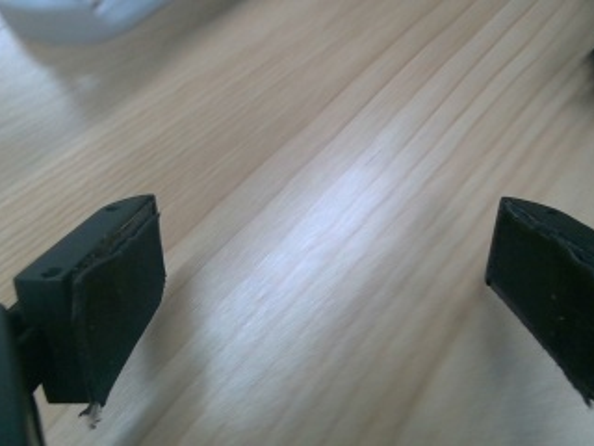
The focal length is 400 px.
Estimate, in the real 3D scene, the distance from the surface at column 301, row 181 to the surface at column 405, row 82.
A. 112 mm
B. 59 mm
B. 59 mm
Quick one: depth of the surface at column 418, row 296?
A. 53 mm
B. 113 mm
B. 113 mm
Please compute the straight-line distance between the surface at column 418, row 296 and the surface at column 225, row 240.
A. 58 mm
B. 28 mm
A. 58 mm
